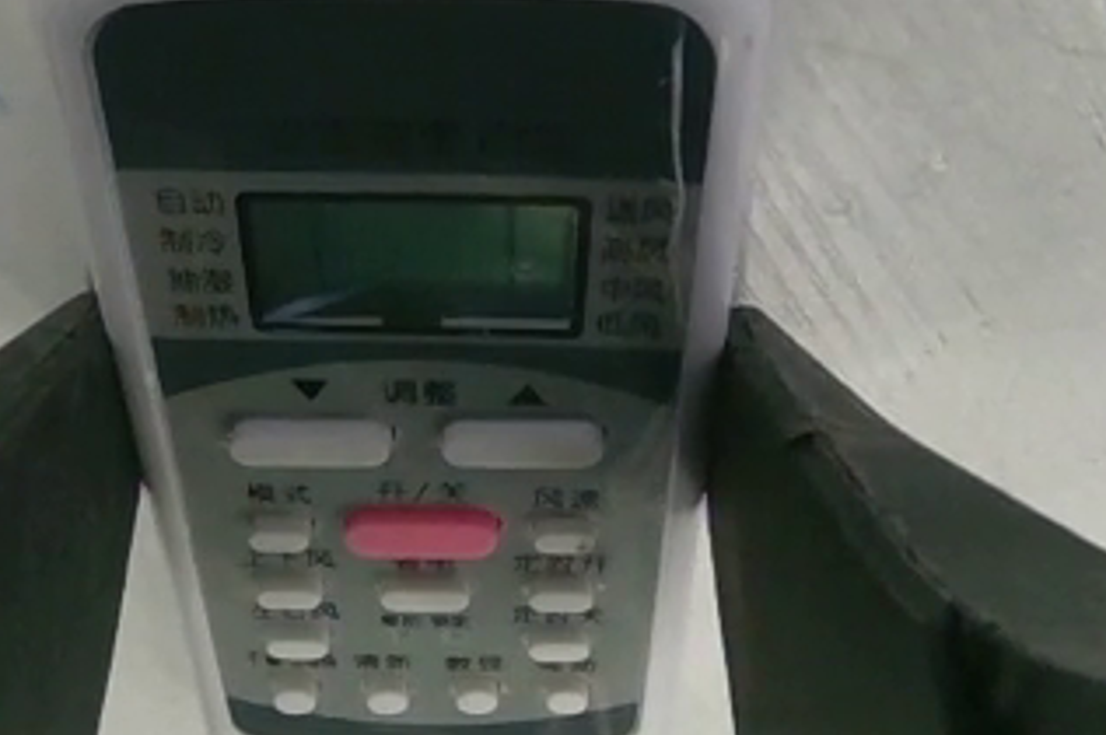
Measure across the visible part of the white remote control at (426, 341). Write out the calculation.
True size ≈ 5.0 cm
Edges: (117, 341), (722, 341)
Size in the image = 722 - 117 = 605 px
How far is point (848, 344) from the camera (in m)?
0.15
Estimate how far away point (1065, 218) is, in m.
0.14
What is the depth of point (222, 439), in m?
0.13
